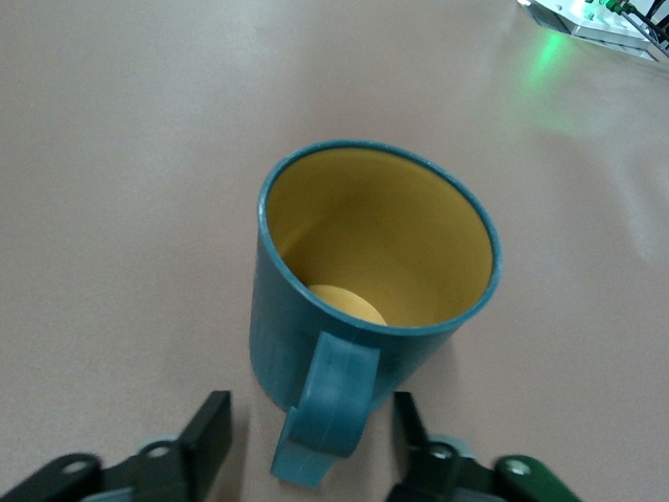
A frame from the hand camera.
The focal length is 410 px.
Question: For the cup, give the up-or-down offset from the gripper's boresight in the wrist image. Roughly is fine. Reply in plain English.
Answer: 3 centimetres up in the tool frame.

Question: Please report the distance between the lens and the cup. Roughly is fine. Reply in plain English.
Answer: 21 centimetres.

